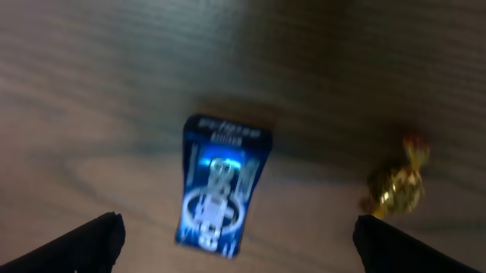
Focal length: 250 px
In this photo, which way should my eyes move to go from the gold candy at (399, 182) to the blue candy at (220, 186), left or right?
Left.
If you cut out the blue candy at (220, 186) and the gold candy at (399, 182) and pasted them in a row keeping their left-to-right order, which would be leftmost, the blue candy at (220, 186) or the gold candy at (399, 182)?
The blue candy.
